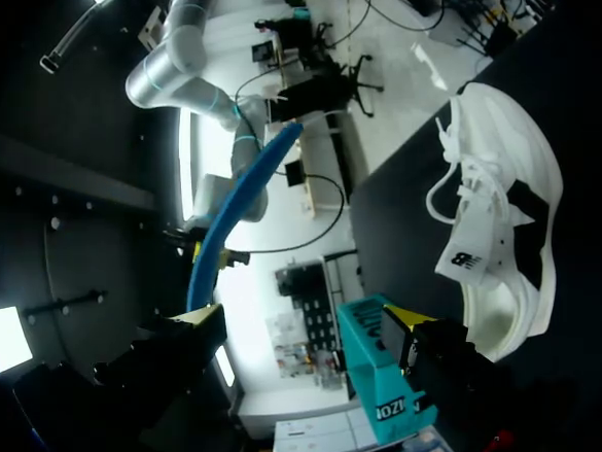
[INFO] camera range to the point at x=282, y=49: 290 centimeters
[INFO] the point at x=360, y=384 camera distance: 57 centimeters
[INFO] distance from camera to the point at x=343, y=376: 282 centimeters
[INFO] camera range to the point at x=150, y=140: 288 centimeters
